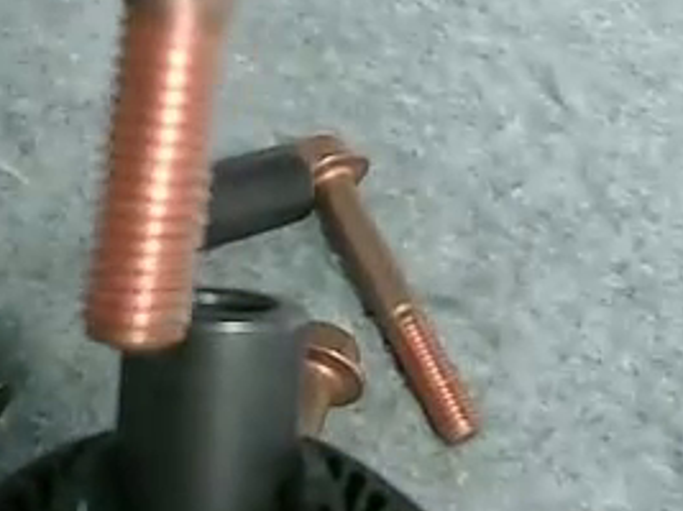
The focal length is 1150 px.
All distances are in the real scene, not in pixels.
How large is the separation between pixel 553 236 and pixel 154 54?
215 millimetres

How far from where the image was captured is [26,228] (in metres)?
0.23

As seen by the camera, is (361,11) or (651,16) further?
(651,16)

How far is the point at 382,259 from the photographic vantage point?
0.25 meters

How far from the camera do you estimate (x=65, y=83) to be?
0.855 ft

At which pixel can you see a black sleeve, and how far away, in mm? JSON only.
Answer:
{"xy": [195, 404], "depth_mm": 111}

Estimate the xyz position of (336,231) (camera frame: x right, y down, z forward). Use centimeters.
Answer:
(-0.1, -0.5, 25.6)

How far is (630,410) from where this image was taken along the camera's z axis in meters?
0.26

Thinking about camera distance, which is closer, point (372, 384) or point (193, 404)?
point (193, 404)

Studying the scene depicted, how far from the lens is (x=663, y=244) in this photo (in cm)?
30.6

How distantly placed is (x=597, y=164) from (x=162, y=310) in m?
0.24

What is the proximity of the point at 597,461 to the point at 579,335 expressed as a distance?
34 mm

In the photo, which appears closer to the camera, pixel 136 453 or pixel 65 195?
pixel 136 453

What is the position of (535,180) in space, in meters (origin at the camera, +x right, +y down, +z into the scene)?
(0.050, -0.020, 0.302)

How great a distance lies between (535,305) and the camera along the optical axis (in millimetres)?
273

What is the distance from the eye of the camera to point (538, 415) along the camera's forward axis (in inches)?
9.91

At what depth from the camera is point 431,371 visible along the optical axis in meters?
0.24

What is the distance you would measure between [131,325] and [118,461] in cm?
2.8
